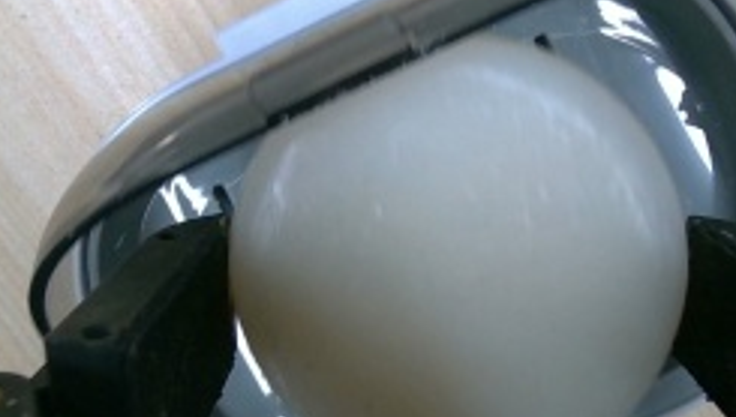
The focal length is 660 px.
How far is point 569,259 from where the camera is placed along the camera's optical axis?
7.7 centimetres

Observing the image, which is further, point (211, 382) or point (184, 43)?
point (184, 43)

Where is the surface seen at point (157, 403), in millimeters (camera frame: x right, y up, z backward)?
(-23, -21, -72)

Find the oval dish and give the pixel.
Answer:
[364,4]

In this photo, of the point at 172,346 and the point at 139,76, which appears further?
the point at 139,76

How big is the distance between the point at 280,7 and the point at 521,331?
0.096 m

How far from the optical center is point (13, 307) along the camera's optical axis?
0.167m

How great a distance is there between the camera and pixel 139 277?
0.079 m

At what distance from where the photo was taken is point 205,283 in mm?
85

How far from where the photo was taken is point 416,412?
0.266 ft

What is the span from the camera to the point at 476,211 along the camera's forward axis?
0.251ft

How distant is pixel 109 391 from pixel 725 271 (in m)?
0.076

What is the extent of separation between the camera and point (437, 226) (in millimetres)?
77

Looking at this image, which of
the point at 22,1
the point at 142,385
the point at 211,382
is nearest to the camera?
the point at 142,385

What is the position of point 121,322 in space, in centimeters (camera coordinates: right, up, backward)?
(-2.6, -1.2, -6.9)

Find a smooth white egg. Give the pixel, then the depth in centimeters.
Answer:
(455, 253), 7.7 centimeters

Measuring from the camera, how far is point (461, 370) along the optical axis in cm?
7.9

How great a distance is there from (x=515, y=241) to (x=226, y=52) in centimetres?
9.4
